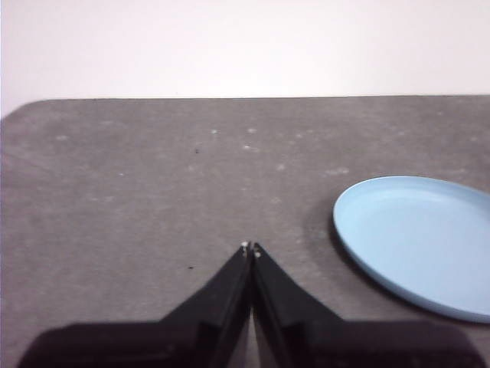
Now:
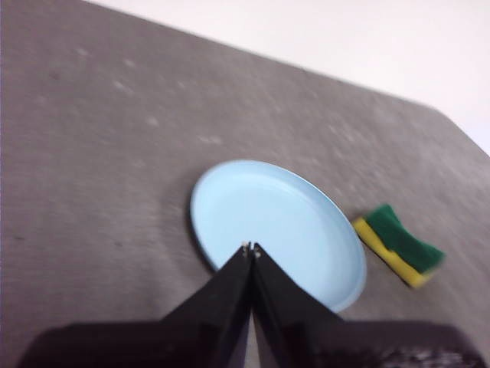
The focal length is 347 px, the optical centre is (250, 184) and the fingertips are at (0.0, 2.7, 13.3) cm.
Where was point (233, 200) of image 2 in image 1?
[377, 216]
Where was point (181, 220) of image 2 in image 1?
[327, 241]
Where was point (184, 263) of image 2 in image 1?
[340, 278]
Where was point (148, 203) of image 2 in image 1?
[292, 230]
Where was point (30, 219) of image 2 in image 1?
[196, 252]
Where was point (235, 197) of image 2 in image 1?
[378, 213]
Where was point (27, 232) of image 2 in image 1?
[196, 262]
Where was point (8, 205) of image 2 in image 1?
[178, 244]
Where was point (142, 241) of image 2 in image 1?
[294, 262]
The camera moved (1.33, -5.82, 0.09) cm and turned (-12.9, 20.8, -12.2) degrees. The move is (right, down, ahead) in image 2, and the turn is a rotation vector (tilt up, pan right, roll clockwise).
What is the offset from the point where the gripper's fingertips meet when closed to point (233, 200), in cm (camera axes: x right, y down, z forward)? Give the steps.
In image 1: (377, 216)
Lens distortion: small
Corrected for the turn = (377, 216) rotated by (12.9, -20.8, 12.2) degrees = (245, 149)
Parallax in y = 149 − 200 = -51 px
Pixels from centre = 149 − 184 = -35 px
Depth = (focal length × move down − pixels from centre × move ahead) / parallax = (347 × (-5.82) − (-35) × 0.09) / (-51) = (-2019.54 − (-3.15)) / (-51) = -2016.39 / (-51) = 39.5 cm
Right of the camera = (x − centre x) × depth / focal length = (233 − 250) × 39.5 / 347 = -1.9 cm
Down from the camera = (y − centre y) × depth / focal length = (200 − 184) × 39.5 / 347 = 1.8 cm
From the fingertips = (right, down, depth) − fingertips = (-1.9, 1.8, 39.5) − (0.0, 2.7, 13.3) = (-1.9, -0.9, 26.2) cm
Is that point where the fingertips would close? no
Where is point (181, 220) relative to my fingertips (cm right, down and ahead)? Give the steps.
In image 1: (327, 241)
Lens distortion: small
Corrected for the turn = (327, 241) rotated by (12.9, -20.8, 12.2) degrees = (195, 163)
Parallax in y = 163 − 220 = -57 px
Pixels from centre = 163 − 184 = -21 px
Depth = (focal length × move down − pixels from centre × move ahead) / parallax = (347 × (-5.82) − (-21) × 0.09) / (-57) = (-2019.54 − (-1.89)) / (-57) = -2017.65 / (-57) = 35.4 cm
Right of the camera = (x − centre x) × depth / focal length = (181 − 250) × 35.4 / 347 = -7.0 cm
Down from the camera = (y − centre y) × depth / focal length = (220 − 184) × 35.4 / 347 = 3.7 cm
From the fingertips = (right, down, depth) − fingertips = (-7.0, 3.7, 35.4) − (0.0, 2.7, 13.3) = (-7.0, 1.0, 22.1) cm
Is that point where the fingertips would close? no
